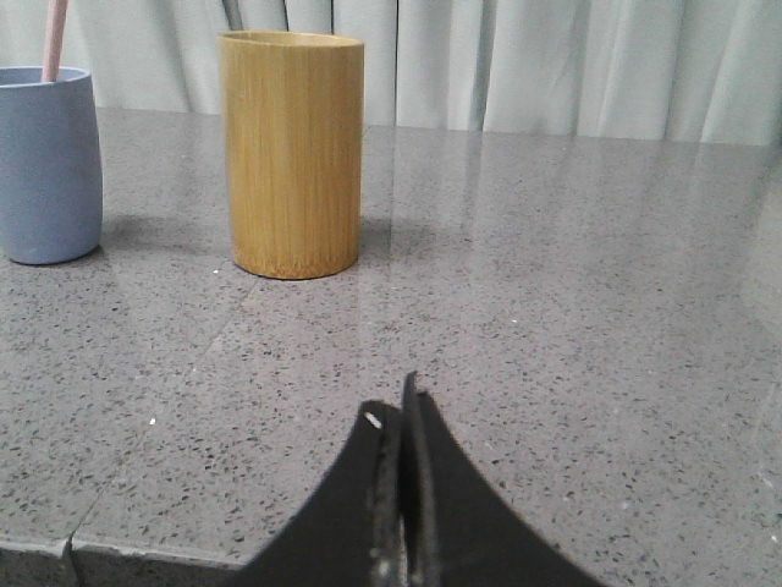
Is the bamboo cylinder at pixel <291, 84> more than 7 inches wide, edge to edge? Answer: no
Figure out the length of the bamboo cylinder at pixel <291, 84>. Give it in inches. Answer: 5.8 inches
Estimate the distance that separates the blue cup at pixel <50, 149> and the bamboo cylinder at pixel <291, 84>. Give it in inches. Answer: 5.5 inches
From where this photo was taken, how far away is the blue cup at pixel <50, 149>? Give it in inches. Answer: 13.1 inches
